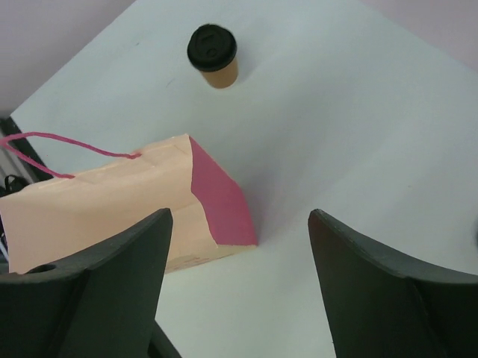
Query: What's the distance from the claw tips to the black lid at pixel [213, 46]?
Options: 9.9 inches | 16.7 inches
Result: 16.7 inches
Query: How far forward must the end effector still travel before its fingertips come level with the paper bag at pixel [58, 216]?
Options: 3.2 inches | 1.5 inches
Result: 3.2 inches
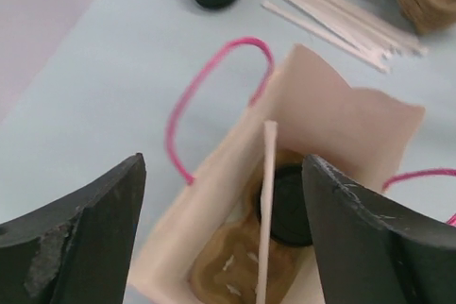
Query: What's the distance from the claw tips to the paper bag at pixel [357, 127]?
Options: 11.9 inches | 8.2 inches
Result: 8.2 inches
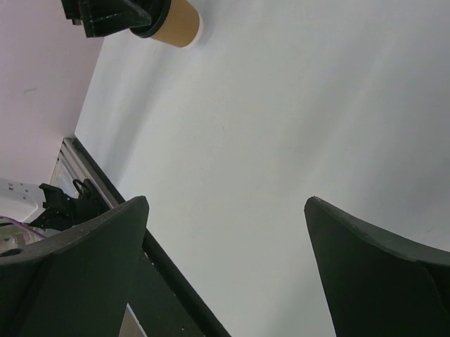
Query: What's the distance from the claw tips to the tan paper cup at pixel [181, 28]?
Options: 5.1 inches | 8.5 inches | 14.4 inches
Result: 14.4 inches
